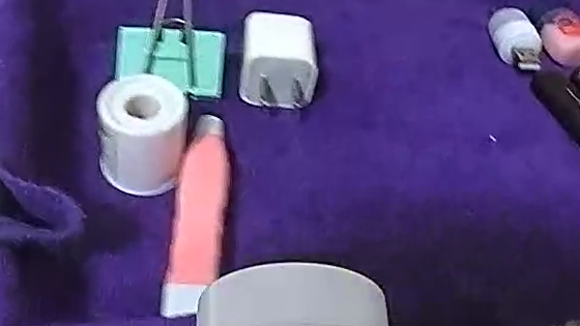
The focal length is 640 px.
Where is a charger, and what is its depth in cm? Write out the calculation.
Position in the image: (279, 57)
Opposite edges: (241, 58), (318, 65)
Apparent size = √((318 − 241)² + (65 − 58)²) = 77 px
Real size ≈ 3.0 cm
Distance from the camera = focal length × real size ÷ apparent size = 640 × 3.0 ÷ 77 = 24.9 cm
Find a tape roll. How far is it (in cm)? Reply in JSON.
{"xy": [142, 131], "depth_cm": 19.3}
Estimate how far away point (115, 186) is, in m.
0.215
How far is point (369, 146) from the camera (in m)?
0.248
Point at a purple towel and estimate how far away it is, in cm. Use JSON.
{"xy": [407, 185], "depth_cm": 24.0}
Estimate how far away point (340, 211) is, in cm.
22.7
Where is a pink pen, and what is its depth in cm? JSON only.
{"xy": [201, 229], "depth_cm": 19.7}
